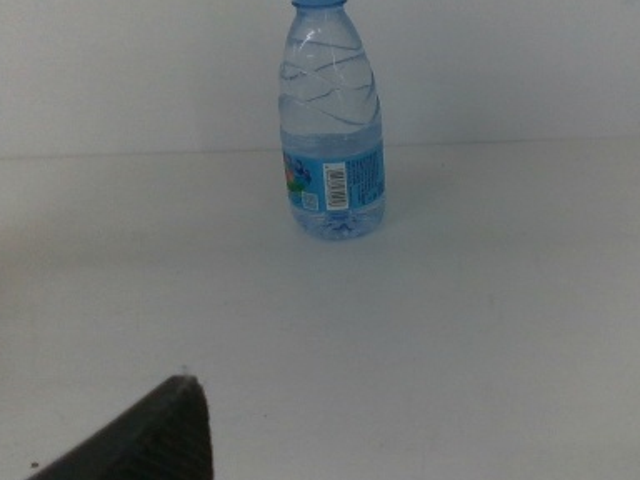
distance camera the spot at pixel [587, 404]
It's 350 millimetres away.
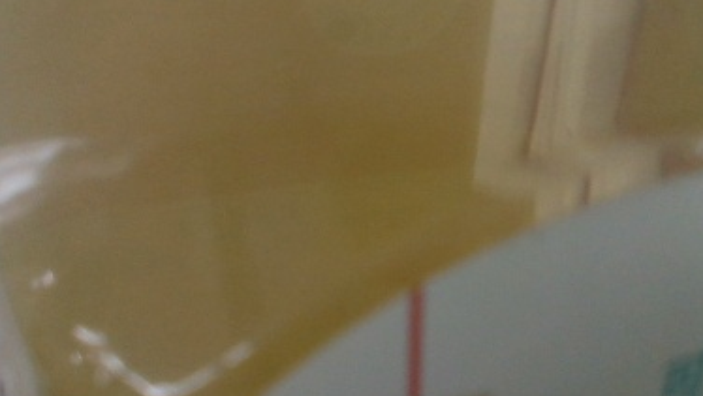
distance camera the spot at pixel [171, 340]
It's 246 millimetres away.
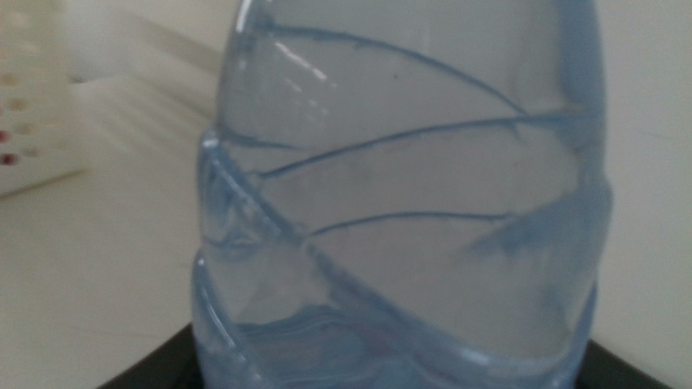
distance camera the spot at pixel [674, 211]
It's 199 millimetres away.
